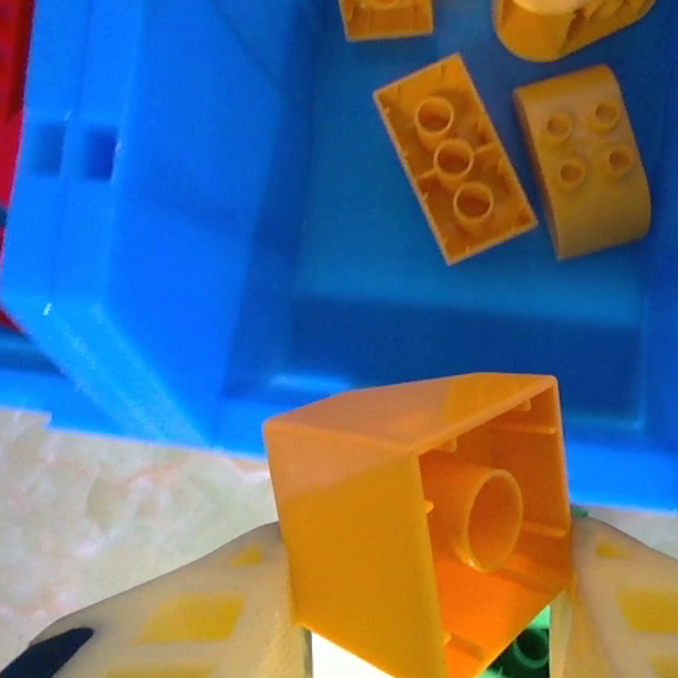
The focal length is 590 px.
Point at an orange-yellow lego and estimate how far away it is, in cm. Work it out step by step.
Location: (572, 114)
Opposite edges: (562, 75), (609, 246)
Apparent size = sqrt((609 - 562)^2 + (246 - 75)^2) = 177 px
Physical size ≈ 6.0 cm
Distance from the camera = focal length * physical size / apparent size = 590 * 6.0 / 177 = 20.0 cm
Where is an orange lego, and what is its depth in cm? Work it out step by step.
Location: (476, 204)
Opposite edges: (416, 73), (493, 245)
Apparent size = sqrt((493 - 416)^2 + (245 - 73)^2) = 188 px
Physical size ≈ 6.5 cm
Distance from the camera = focal length * physical size / apparent size = 590 * 6.5 / 188 = 20.4 cm
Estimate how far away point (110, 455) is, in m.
0.227
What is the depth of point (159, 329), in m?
0.131
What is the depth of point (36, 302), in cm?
11.3
